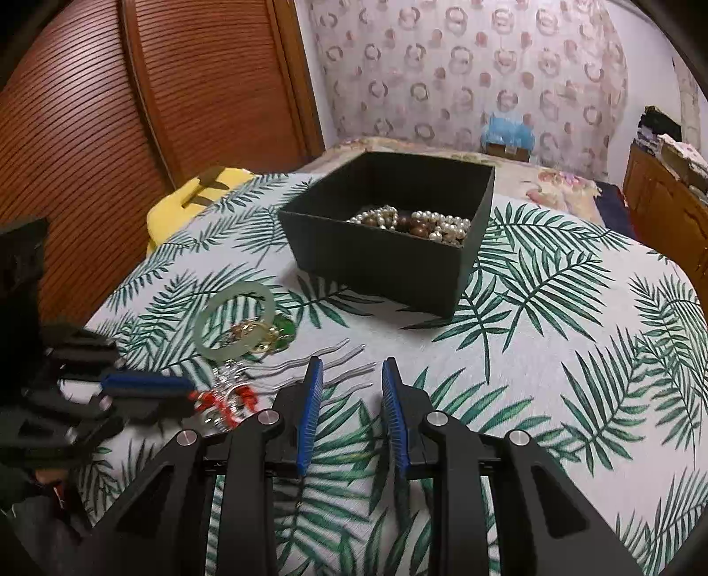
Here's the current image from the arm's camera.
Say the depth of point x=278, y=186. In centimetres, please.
Looks like 36.6 centimetres.
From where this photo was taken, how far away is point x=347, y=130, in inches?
It's 77.8 inches away.
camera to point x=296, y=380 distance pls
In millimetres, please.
Its depth is about 152 millimetres.
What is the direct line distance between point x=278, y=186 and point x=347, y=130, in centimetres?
About 204.3 centimetres, straight-line.
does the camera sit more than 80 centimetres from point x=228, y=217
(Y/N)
N
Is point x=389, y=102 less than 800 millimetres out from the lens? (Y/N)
N
